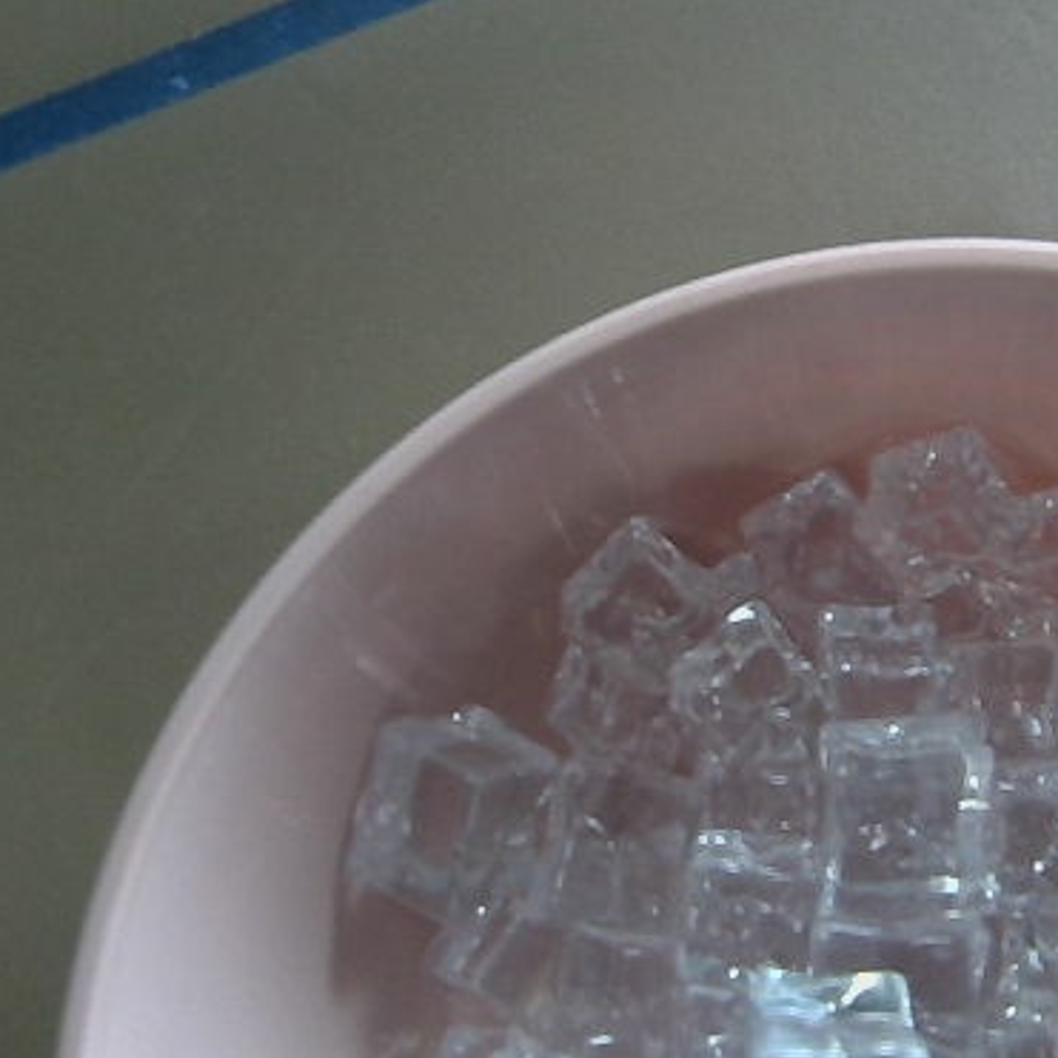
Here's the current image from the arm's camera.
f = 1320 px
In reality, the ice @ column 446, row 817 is 2.7 centimeters wide.
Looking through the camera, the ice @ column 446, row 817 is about 20.0 centimeters away.
